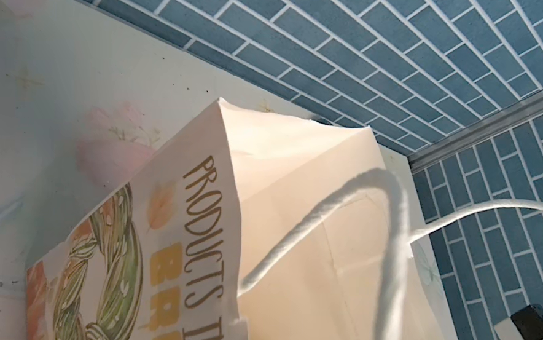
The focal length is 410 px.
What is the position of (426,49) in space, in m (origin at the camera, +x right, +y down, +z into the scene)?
(0.256, -0.183, 0.660)

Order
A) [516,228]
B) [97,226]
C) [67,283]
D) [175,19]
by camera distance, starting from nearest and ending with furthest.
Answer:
[97,226] → [67,283] → [175,19] → [516,228]

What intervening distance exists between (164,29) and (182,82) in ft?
0.244

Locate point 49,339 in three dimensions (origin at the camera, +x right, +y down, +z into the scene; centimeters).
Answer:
(-14.9, 10.7, 29.0)

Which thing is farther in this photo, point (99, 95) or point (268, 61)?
point (268, 61)

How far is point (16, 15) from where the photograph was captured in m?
0.422

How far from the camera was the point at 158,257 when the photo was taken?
0.614 ft

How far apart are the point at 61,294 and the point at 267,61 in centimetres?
44.8

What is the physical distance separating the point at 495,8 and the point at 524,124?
35.4cm

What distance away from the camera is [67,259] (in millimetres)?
283

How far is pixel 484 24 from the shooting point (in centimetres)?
62.7

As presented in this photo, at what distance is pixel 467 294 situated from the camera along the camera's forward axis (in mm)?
875

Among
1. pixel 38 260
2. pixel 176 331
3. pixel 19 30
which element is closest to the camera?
pixel 176 331

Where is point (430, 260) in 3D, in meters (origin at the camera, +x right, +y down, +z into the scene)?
(0.346, 0.183, 0.872)

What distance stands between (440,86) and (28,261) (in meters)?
0.693

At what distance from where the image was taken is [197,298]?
16.0 centimetres

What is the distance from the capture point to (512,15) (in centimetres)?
61.6

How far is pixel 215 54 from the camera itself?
24.19 inches

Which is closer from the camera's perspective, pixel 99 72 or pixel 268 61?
pixel 99 72

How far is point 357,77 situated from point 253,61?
0.188 meters

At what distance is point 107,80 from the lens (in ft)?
1.528

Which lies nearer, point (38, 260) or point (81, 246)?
point (81, 246)

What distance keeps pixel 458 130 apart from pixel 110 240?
86.0 centimetres
